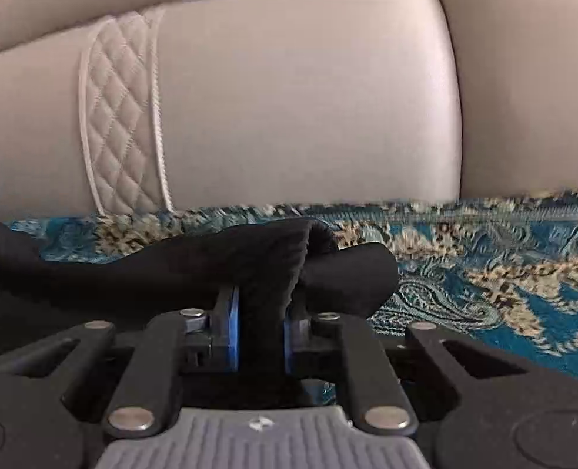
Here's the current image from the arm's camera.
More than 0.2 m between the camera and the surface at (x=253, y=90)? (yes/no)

yes

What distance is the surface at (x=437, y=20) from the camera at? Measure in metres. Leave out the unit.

0.381

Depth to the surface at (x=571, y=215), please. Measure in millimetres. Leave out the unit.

334

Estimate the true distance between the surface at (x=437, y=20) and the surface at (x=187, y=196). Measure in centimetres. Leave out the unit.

30.1

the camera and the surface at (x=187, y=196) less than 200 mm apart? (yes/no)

no

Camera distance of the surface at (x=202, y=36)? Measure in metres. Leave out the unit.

0.386

